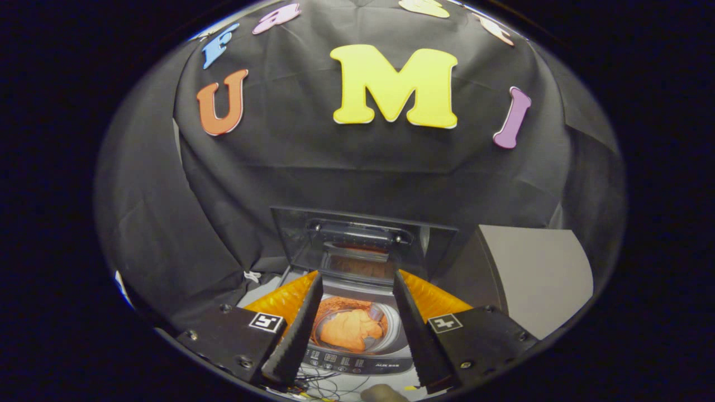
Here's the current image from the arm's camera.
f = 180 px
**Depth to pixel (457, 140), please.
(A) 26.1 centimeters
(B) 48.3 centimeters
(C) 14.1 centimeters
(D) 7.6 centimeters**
B

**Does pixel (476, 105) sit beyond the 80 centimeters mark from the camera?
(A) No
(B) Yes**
A

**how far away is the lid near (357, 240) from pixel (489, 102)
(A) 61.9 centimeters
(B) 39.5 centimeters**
A

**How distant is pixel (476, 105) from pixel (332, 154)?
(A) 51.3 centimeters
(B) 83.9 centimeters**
A

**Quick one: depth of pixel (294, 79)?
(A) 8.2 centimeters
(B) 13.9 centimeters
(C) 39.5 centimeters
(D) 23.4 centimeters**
C

